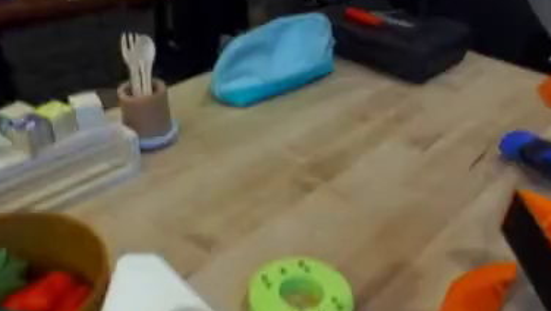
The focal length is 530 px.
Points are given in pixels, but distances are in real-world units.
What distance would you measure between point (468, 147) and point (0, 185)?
553 millimetres

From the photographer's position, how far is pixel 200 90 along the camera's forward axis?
0.80m

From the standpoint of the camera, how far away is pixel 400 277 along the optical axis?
493 millimetres

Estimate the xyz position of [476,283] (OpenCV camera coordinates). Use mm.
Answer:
(149, 95, 397)

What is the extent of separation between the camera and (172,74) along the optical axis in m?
2.39

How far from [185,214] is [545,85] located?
345mm

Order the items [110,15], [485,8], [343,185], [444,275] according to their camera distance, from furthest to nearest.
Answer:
[110,15] → [485,8] → [343,185] → [444,275]

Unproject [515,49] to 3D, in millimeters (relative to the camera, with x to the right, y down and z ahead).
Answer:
(824, -363, 1902)

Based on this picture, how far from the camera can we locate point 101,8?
58.83 inches

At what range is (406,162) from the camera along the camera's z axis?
0.66 meters

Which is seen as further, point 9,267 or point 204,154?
point 204,154

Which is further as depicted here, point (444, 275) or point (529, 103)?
point (529, 103)

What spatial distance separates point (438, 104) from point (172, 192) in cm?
43.2

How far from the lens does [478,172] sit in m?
0.65

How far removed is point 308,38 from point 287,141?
0.659 ft

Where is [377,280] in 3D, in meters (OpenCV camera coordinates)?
(0.093, 0.115, 0.487)

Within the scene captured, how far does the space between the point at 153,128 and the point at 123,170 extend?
7.4 cm

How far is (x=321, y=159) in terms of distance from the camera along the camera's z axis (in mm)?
657

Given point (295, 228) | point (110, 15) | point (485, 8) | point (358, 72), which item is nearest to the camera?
point (295, 228)

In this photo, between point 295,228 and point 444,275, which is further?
point 295,228

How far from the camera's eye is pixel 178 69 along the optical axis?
2.44m

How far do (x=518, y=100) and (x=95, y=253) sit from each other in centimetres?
69.2

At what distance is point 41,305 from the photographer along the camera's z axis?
1.168 feet
